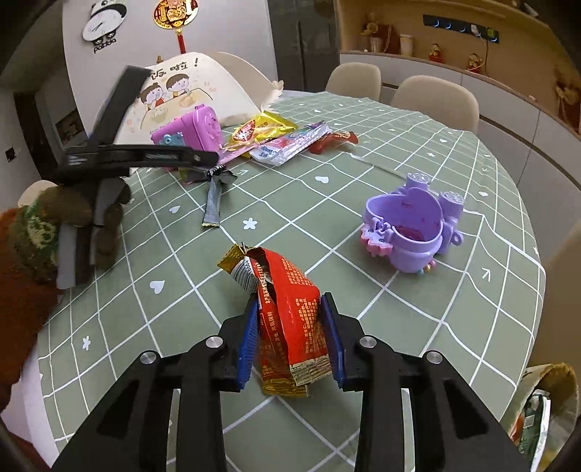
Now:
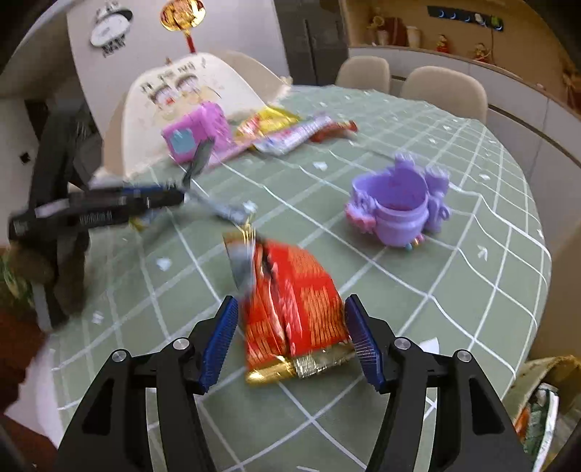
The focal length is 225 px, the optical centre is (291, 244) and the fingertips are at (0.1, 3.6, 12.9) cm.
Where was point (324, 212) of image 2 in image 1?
[330, 232]
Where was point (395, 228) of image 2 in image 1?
[410, 256]
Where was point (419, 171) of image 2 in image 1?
[433, 195]
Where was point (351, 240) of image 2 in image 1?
[362, 264]
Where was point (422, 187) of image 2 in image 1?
[437, 213]
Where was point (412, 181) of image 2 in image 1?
[426, 205]
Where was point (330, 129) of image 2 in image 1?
[329, 140]
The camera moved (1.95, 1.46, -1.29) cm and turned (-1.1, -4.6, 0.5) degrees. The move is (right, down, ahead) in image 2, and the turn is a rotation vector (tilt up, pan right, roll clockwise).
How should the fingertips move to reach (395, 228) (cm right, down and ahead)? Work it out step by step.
Same point in image 1: (410, 256)
Lens distortion: too large to triangulate
Depth ≈ 13.2 cm
Right of the camera ≈ 6.6 cm
Down from the camera ≈ -1.0 cm
Offset = (right, down, depth) − fingertips = (6.6, -1.0, 13.2) − (0.1, 3.6, 12.9) = (6.5, -4.6, 0.3) cm
Between the fingers? no
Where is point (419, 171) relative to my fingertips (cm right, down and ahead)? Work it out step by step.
Same point in image 1: (433, 195)
Lens distortion: too large to triangulate
Depth ≈ 13.7 cm
Right of the camera ≈ 9.2 cm
Down from the camera ≈ -5.3 cm
Offset = (right, down, depth) − fingertips = (9.2, -5.3, 13.7) − (0.1, 3.6, 12.9) = (9.1, -8.9, 0.8) cm
Between the fingers? no
